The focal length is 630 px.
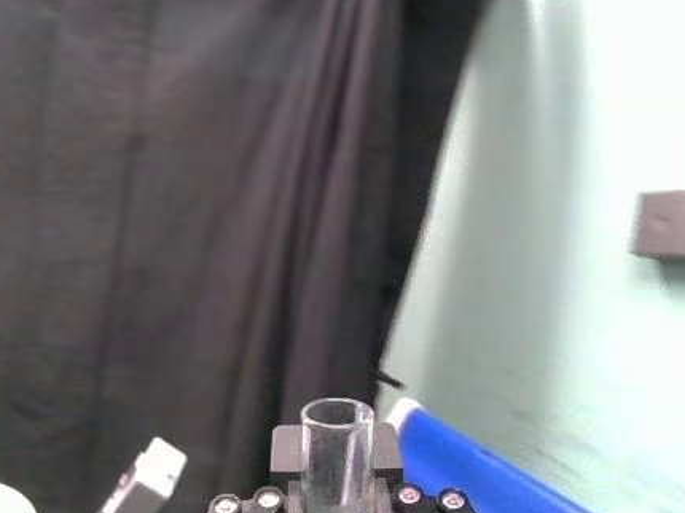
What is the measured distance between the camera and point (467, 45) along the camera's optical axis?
1.380 meters

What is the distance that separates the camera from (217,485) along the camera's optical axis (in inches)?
47.46

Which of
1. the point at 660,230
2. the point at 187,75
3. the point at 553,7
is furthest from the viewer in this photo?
the point at 187,75

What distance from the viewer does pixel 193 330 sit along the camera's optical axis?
4.164ft

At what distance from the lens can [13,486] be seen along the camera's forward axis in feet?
4.020

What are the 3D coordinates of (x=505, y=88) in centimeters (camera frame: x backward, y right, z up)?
(-127.6, 32.9, 34.1)

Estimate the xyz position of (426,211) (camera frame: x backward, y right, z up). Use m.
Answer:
(-1.330, 0.173, 0.096)

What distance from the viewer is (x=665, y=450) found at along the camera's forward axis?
0.822 m

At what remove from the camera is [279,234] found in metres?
1.161

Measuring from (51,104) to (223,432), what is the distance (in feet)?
2.437

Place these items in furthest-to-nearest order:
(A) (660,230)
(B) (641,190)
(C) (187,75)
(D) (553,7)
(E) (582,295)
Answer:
1. (C) (187,75)
2. (D) (553,7)
3. (E) (582,295)
4. (B) (641,190)
5. (A) (660,230)

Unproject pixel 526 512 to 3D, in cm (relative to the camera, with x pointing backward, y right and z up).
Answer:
(-46.6, 13.0, -18.2)

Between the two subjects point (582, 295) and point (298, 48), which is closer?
point (582, 295)

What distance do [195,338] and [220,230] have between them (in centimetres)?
22.6

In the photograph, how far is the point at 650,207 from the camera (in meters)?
0.852

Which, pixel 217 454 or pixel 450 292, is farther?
pixel 450 292

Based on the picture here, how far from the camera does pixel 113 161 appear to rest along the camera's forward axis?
4.071 ft

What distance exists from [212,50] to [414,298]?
71.9cm

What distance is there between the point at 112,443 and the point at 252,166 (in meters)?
0.630

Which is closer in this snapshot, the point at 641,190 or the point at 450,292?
the point at 641,190

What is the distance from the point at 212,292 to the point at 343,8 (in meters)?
0.614

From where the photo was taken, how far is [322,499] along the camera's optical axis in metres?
0.150

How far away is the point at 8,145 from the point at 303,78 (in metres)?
0.616
